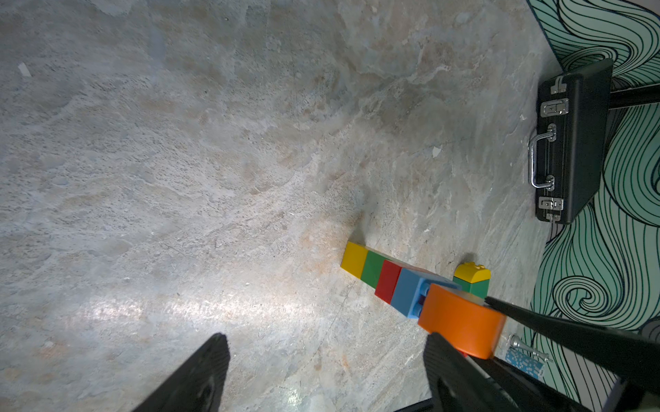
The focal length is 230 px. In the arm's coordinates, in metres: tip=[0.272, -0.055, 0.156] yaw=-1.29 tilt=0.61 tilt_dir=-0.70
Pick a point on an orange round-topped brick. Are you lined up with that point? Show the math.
Orange round-topped brick: at (454, 315)
Going straight down, the gripper lands at: (247, 246)
Error right in the picture ≈ 0.108 m
Error up in the picture ≈ -0.026 m
Picture right, in the arm's axes = (cos(yaw), sin(yaw)) = (cos(-1.29), sin(-1.29)) = (0.277, -0.961)
Picture up, in the arm's axes = (-sin(yaw), cos(yaw)) = (0.961, 0.277)
Move = error right × picture right + error up × picture up = 0.108 × (0.277, -0.961) + (-0.026) × (0.961, 0.277) = (0.005, -0.111) m
Goal = tip + move = (0.272, -0.055) + (0.005, -0.111) = (0.277, -0.166) m
Length of the move = √(0.005² + (-0.111)²) = 0.111 m
Lined up (within 0.02 m)? 0.111 ≥ 0.02, so no
